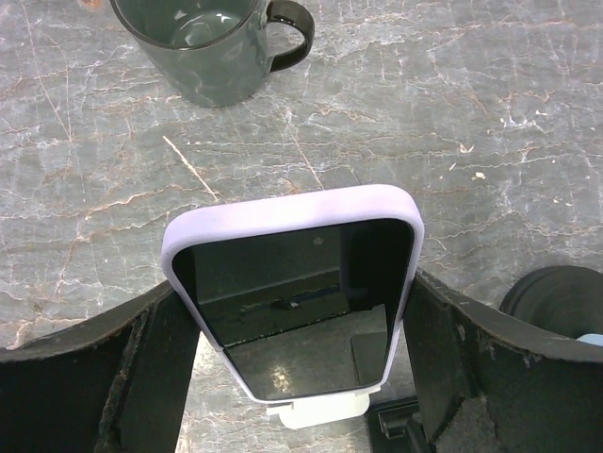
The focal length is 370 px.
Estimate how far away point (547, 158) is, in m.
0.30
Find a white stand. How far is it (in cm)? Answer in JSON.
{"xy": [313, 411], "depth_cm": 26.2}
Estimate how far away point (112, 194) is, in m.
0.29
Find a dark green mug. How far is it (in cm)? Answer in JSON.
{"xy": [205, 44], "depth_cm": 21.2}
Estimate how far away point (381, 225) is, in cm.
10.3
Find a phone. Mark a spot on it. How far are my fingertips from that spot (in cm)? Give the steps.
Where the fingertips would meet: at (302, 274), depth: about 14.9 cm
Phone: at (294, 282), depth: about 12.0 cm
Ahead = object depth - fingertip depth = 12.0 - 14.9 = -2.9 cm
Right of the fingertips: about -0.2 cm
Down from the fingertips: about -0.1 cm
Straight-line distance = sqrt(ahead^2 + right^2 + down^2) = sqrt((-2.9)^2 + (-0.2)^2 + (-0.1)^2) = 2.9 cm
